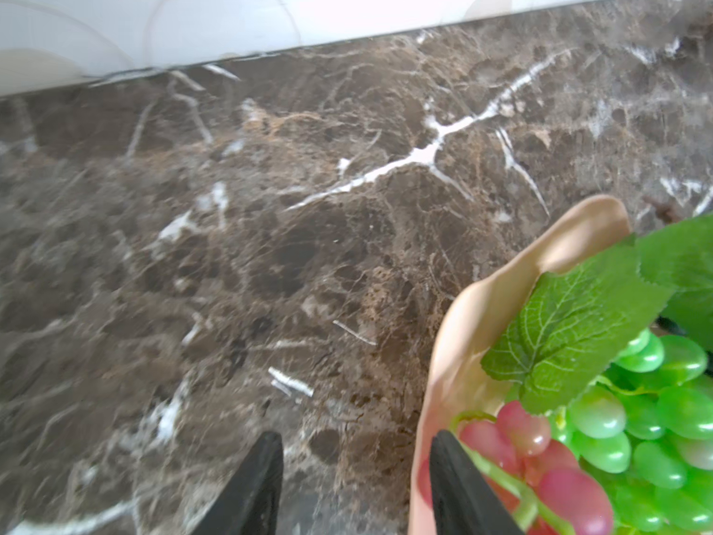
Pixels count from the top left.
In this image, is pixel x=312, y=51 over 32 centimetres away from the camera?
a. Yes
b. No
b
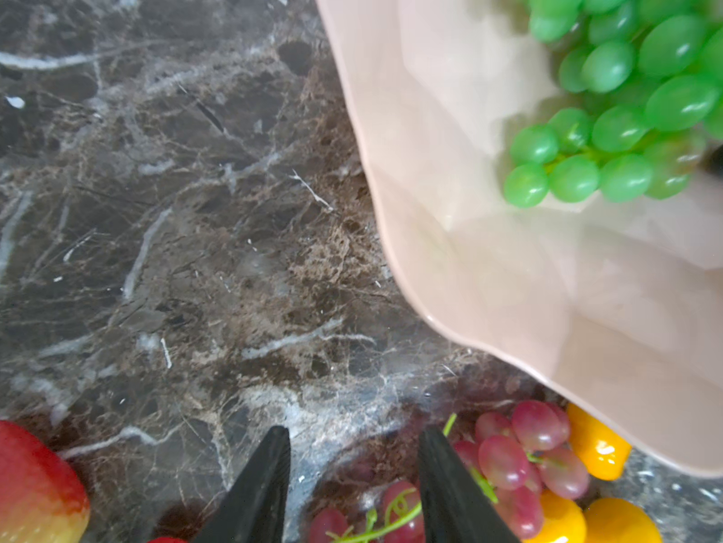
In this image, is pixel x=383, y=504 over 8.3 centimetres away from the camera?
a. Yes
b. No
a
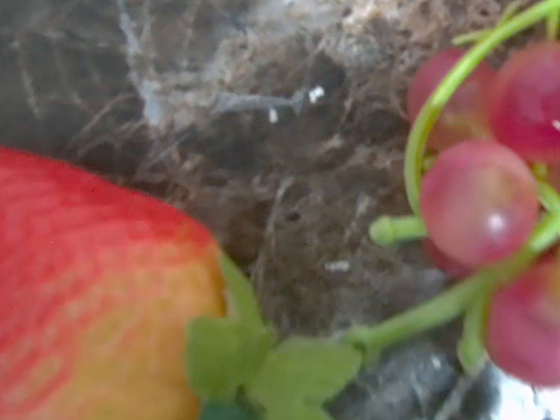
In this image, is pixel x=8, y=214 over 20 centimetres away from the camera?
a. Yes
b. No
b
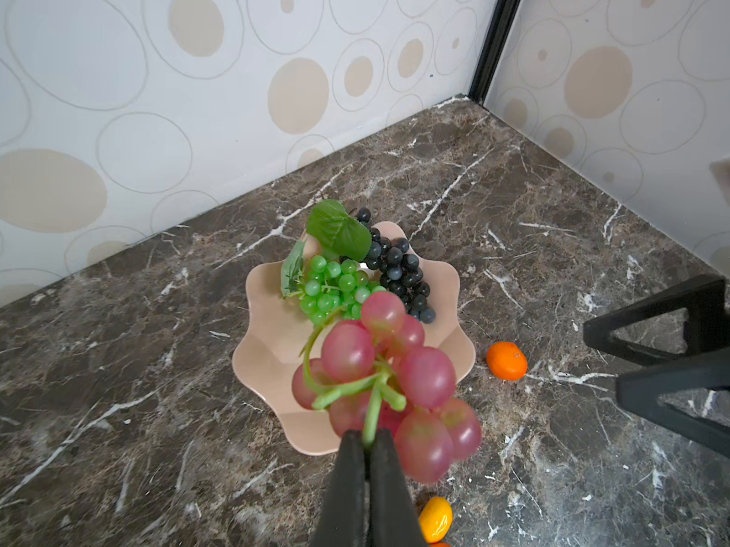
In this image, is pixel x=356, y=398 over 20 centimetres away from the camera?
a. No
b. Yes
a
